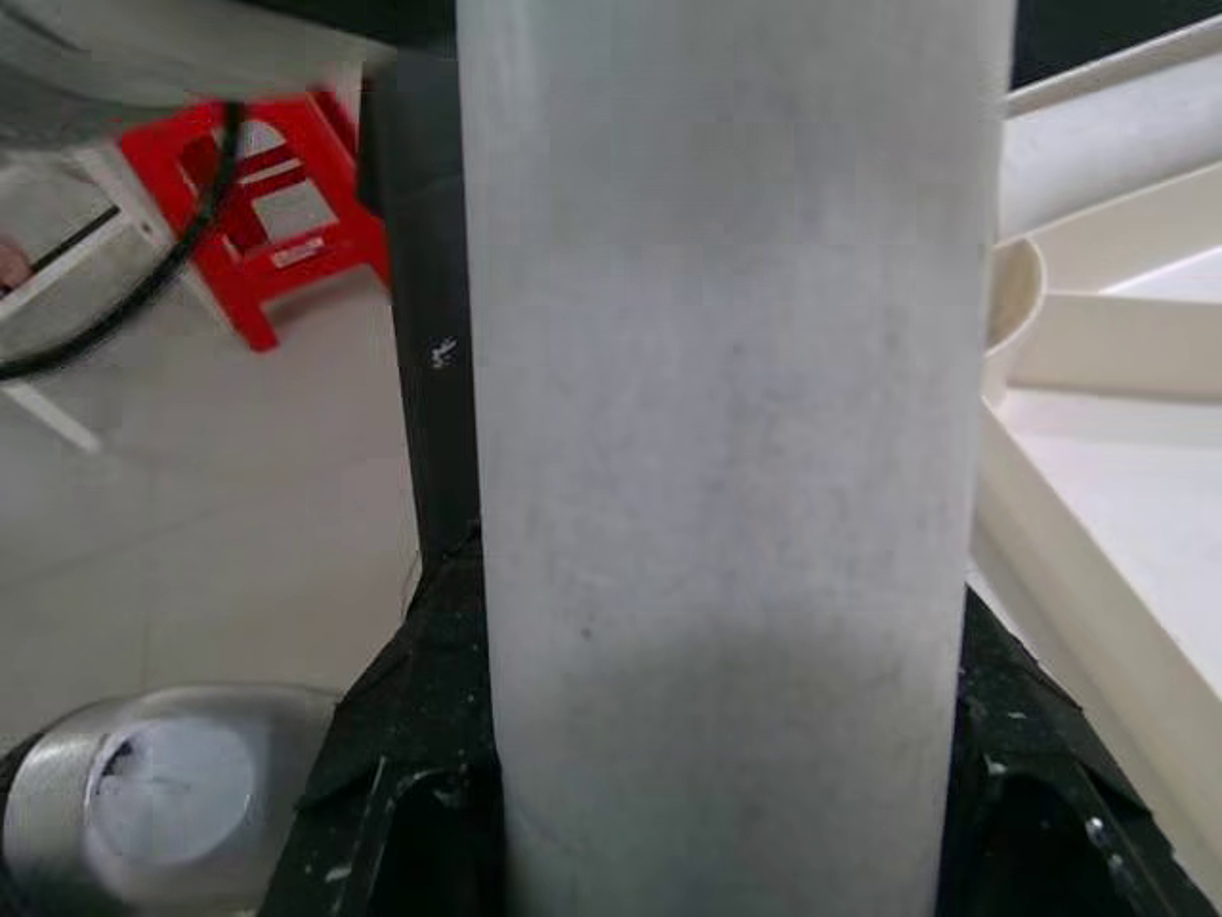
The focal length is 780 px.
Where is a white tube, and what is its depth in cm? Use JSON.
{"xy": [732, 201], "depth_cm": 5.0}
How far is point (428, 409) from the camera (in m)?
0.27
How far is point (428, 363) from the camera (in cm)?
27.8
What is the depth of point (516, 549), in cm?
5.7
